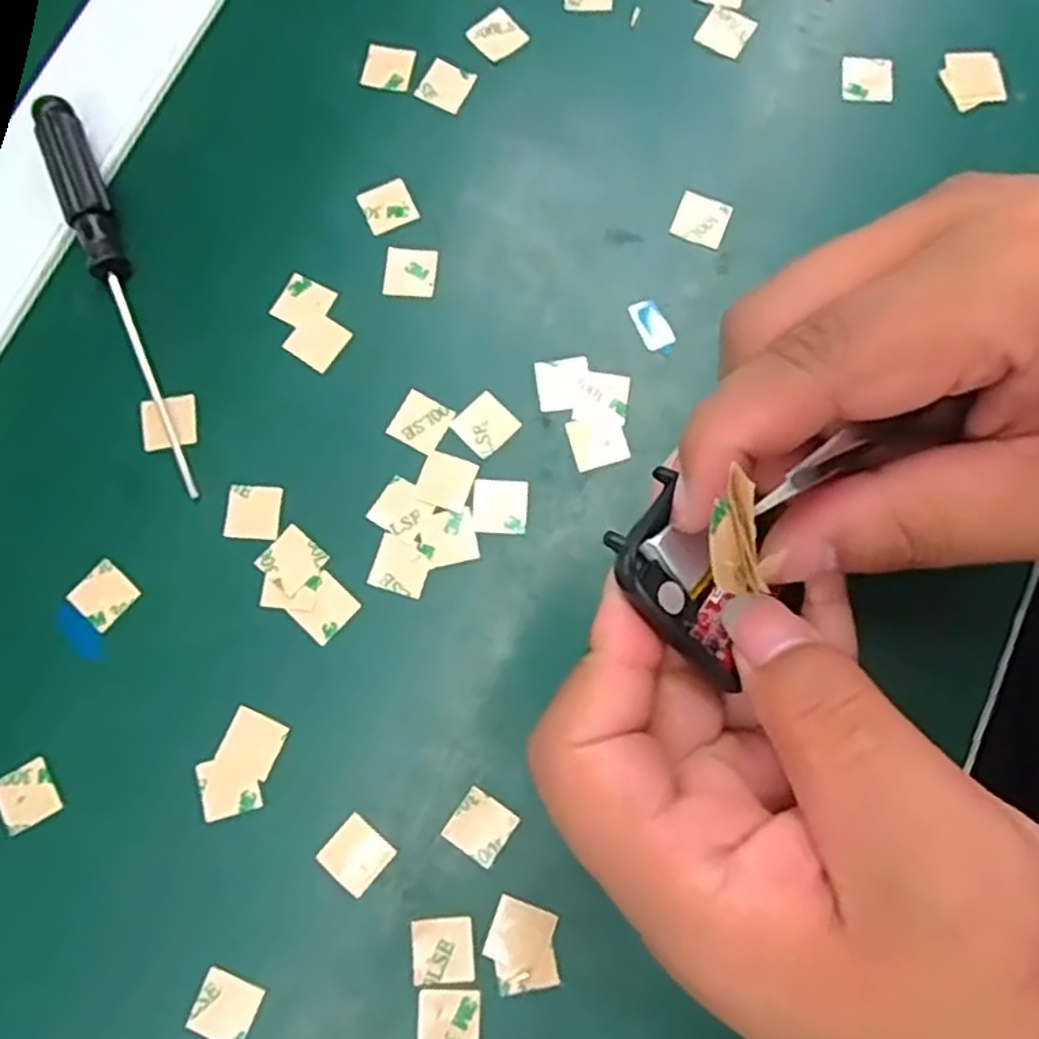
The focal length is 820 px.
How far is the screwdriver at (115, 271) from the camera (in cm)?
24.2
